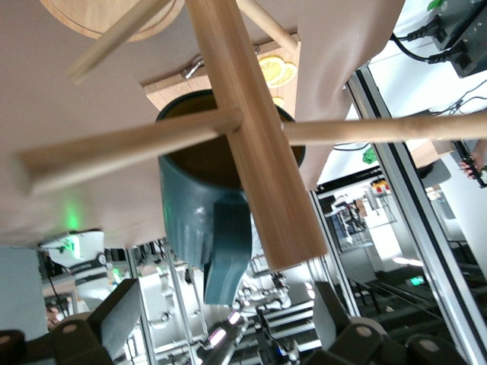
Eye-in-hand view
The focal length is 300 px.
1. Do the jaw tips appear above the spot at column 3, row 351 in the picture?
Yes.
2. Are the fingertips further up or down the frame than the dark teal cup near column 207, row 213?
Down.
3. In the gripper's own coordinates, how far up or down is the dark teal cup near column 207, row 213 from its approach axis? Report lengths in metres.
Up: 0.050 meters.
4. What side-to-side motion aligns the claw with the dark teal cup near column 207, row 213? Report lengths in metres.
Left: 0.008 meters.
